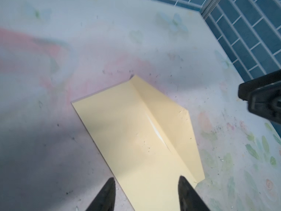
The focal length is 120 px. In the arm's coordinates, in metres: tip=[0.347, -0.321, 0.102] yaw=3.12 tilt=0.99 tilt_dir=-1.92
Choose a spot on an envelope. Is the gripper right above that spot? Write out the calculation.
Envelope: at (136, 133)
Where the gripper would land: (113, 179)
Error right in the image ≈ 0.032 m
Error up in the image ≈ 0.066 m
Image right, in the arm's axes = (cos(yaw), sin(yaw)) = (cos(3.12), sin(3.12)) = (-1.000, 0.022)
Image up, in the arm's axes = (-sin(yaw), cos(yaw)) = (-0.022, -1.000)
Move = error right × image right + error up × image up = 0.032 × (-1.000, 0.022) + 0.066 × (-0.022, -1.000) = (-0.033, -0.065) m
Target = tip + move = (0.347, -0.321) + (-0.033, -0.065) = (0.314, -0.386) m
Distance to move = √((-0.033)² + (-0.065)²) = 0.073 m
Lined up (within 0.02 m)? 0.073 ≥ 0.02, so no
